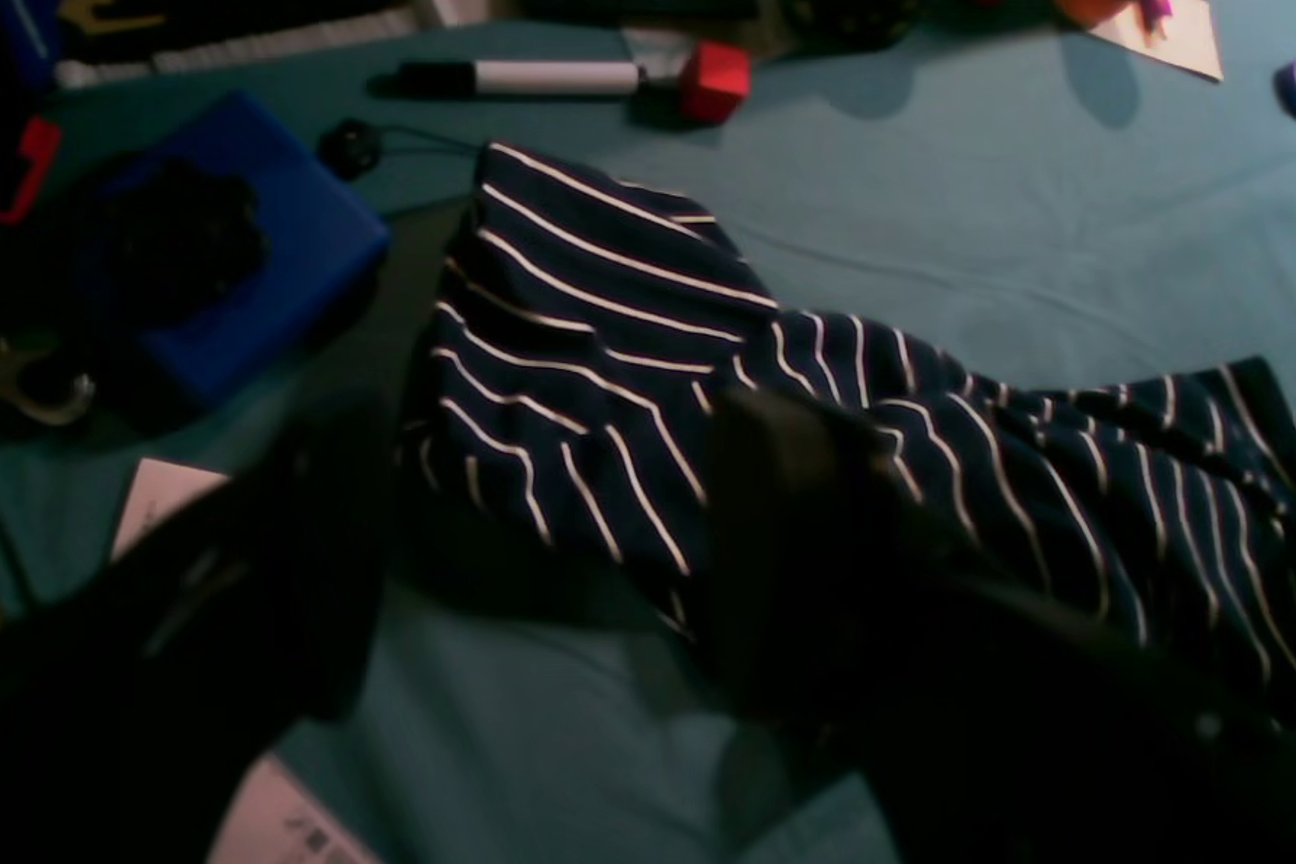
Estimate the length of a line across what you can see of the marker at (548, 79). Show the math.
Actual size ≈ 13.9 cm
Endpoints: (396, 79), (643, 79)
Size in pixels = 643 - 396 = 247 px
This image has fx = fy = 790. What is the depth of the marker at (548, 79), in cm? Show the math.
Distance from the camera = focal length · actual size / size in pixels = 790 · 13.9 / 247 = 44.5 cm
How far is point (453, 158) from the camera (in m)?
0.420
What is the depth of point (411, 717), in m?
0.367
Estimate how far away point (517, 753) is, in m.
0.376
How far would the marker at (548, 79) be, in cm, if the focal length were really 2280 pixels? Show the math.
Distance from the camera = focal length · actual size / size in pixels = 2280 · 13.9 / 247 = 128.3 cm
